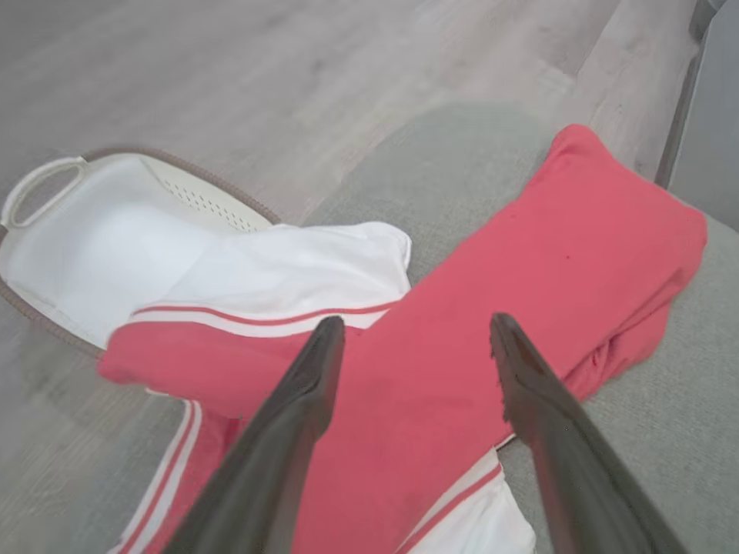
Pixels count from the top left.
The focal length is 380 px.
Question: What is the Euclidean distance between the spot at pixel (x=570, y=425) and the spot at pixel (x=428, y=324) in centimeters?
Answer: Approx. 11.2 cm.

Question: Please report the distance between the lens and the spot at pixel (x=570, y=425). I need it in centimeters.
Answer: Approx. 6.3 cm.

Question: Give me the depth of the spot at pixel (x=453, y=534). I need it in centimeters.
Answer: Approx. 14.9 cm.

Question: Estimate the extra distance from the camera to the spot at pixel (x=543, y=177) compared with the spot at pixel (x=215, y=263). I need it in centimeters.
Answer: Approx. 3.8 cm.

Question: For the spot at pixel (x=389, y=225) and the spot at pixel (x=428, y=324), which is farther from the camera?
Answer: The spot at pixel (x=389, y=225).

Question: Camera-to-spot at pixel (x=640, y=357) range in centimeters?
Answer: Approx. 19.3 cm.

